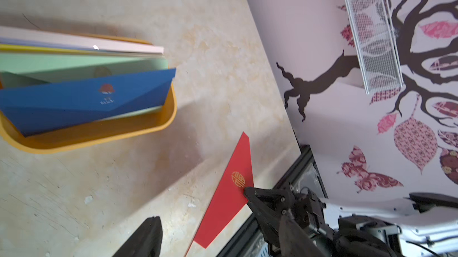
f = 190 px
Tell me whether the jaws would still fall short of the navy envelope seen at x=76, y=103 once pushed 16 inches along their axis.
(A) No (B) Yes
A
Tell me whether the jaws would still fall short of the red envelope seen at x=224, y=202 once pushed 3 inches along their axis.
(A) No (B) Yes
B
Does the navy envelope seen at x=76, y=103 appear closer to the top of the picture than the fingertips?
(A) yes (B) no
A
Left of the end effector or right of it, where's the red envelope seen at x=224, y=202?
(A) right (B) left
A
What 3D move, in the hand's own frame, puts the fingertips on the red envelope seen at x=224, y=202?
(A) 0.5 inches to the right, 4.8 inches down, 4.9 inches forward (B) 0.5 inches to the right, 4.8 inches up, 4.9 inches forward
A
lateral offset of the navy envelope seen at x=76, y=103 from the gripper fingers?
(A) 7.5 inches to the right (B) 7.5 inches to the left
B
